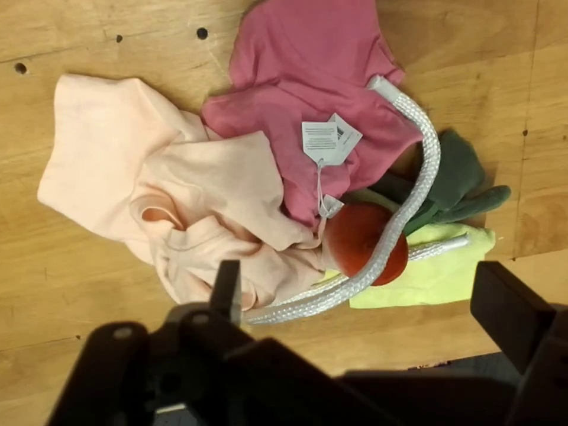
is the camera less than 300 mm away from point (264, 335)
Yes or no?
no

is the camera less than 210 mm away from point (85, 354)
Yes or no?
yes

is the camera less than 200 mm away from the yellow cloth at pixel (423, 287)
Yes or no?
no

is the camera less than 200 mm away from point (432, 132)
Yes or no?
no

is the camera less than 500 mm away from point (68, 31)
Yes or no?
yes

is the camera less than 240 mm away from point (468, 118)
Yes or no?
no

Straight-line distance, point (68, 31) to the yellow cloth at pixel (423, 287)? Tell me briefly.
From point (68, 31) to the yellow cloth at pixel (423, 287) it is 406 mm.

